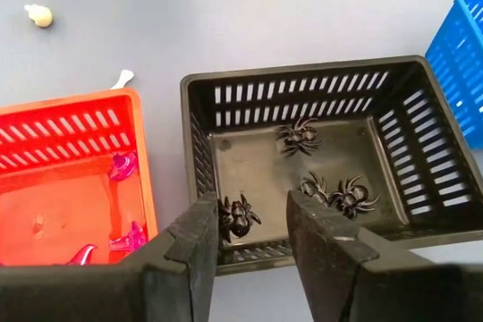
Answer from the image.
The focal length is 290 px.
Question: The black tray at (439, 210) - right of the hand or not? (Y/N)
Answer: Y

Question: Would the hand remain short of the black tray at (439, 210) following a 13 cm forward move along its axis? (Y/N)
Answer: N

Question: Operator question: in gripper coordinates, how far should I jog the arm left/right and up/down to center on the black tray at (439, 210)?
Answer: right by 11.9 cm, down by 3.2 cm

